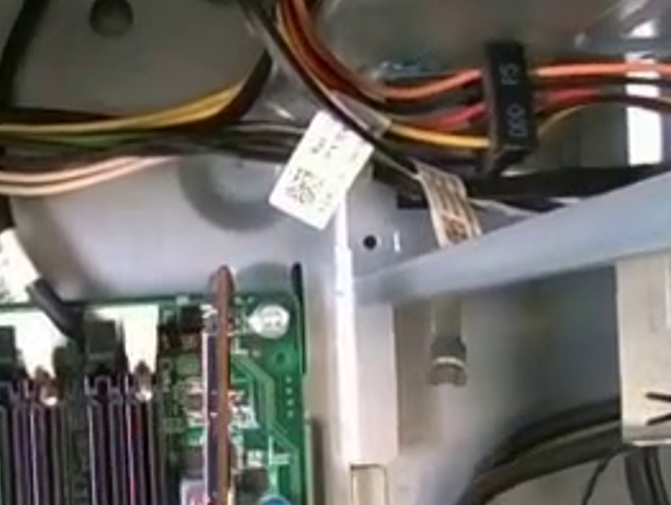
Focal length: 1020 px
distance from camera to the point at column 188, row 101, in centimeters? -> 23.3
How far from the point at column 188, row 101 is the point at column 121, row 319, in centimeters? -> 5.4
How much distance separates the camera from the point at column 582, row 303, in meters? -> 0.249
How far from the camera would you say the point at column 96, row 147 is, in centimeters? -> 21.6
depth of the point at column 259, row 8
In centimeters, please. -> 17.6
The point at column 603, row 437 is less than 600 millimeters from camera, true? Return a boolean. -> true
